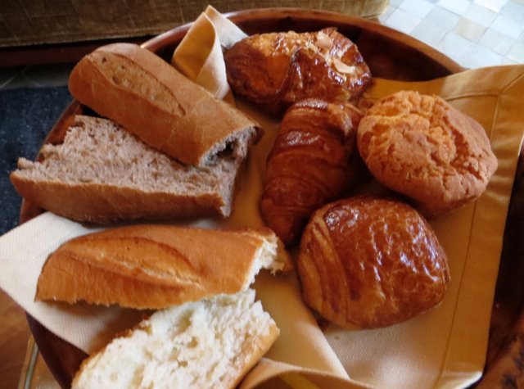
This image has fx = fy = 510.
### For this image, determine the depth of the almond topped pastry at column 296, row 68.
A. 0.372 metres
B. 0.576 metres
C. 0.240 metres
A

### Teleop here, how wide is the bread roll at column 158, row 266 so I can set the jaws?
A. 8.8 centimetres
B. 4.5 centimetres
B

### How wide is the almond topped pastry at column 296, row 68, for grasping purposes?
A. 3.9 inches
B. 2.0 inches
B

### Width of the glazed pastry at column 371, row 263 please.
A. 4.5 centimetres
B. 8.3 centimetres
B

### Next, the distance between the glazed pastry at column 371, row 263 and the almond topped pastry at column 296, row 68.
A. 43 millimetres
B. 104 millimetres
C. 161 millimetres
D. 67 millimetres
C

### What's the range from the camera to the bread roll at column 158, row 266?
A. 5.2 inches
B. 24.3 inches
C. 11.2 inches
C

